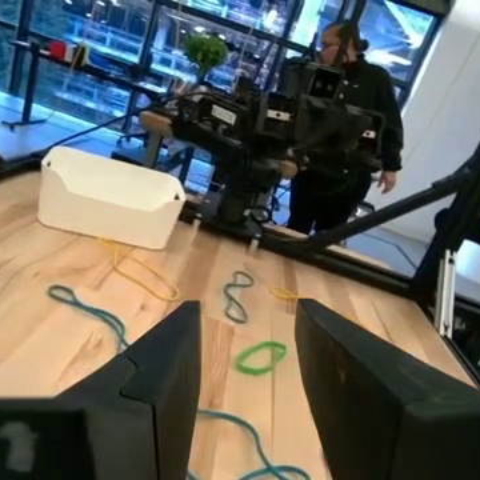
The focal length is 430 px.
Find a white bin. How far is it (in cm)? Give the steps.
Location: (128, 214)
Edges: (41, 182), (177, 216)
Apparent size = √((177 - 41)² + (216 - 182)²) = 140 px
Actual size ≈ 18.3 cm
Depth = focal length × actual size / apparent size = 430 × 18.3 / 140 = 56.2 cm
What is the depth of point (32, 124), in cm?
443.1
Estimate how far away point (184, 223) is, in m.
0.763
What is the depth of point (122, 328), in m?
0.419
